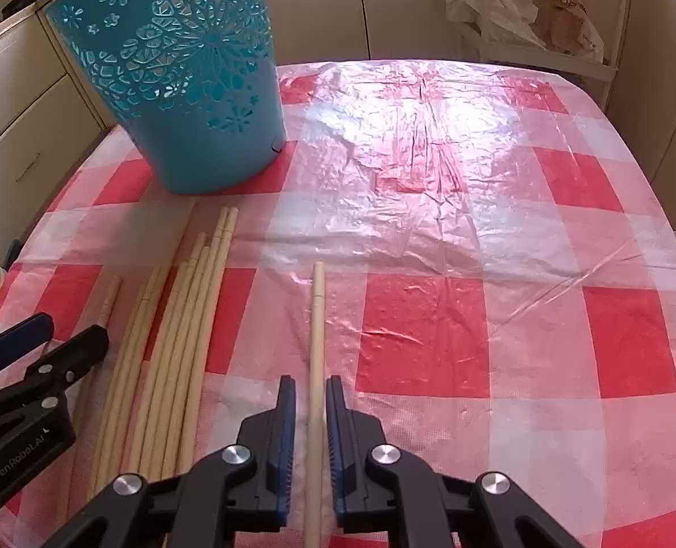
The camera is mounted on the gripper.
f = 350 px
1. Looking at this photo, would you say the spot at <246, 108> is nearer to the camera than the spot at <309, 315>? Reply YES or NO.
NO.
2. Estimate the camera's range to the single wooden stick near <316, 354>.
It's roughly 140 millimeters from the lens.
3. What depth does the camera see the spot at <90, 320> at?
It's about 165 millimeters away.
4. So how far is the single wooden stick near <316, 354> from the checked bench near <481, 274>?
Somewhere around 83 millimeters.
